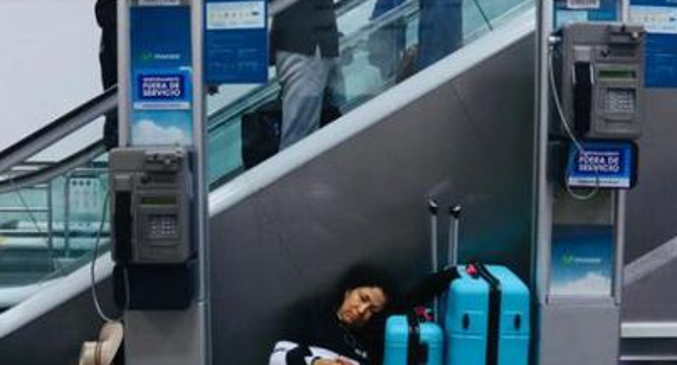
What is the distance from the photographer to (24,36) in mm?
9463

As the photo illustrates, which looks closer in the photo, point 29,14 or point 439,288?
point 439,288

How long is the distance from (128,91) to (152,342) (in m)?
1.08

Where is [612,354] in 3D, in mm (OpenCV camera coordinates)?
(1138, 713, 3442)

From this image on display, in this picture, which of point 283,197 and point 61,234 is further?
point 61,234

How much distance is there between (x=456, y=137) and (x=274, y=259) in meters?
1.04

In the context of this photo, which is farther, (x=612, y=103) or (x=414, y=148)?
(x=414, y=148)

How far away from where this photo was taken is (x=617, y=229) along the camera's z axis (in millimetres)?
3477

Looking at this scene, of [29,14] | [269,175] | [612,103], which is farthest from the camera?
[29,14]

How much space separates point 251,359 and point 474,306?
1.14 meters

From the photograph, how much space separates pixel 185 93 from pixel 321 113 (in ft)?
2.99

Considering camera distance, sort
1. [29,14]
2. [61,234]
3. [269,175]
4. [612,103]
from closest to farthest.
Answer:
1. [612,103]
2. [269,175]
3. [61,234]
4. [29,14]

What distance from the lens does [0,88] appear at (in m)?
9.45

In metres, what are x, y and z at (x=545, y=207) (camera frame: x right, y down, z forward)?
(0.87, 0.11, 3.47)

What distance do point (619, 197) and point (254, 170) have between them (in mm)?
1671

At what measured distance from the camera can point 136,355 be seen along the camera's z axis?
138 inches

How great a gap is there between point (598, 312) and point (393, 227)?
1012 mm

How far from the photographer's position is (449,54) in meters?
4.15

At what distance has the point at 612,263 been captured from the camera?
3.50m

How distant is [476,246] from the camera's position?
3989 millimetres

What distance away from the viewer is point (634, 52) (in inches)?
130

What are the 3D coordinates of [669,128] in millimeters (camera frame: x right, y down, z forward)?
(1608, -262, 4028)

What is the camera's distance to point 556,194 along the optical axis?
3.51 meters
